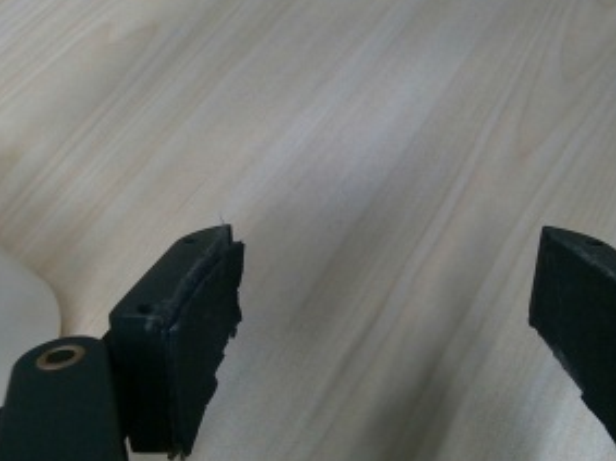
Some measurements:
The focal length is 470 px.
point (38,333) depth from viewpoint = 5.9 inches.
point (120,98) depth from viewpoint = 8.0 inches.
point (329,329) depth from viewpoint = 5.9 inches.
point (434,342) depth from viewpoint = 5.7 inches.
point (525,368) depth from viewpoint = 5.4 inches.
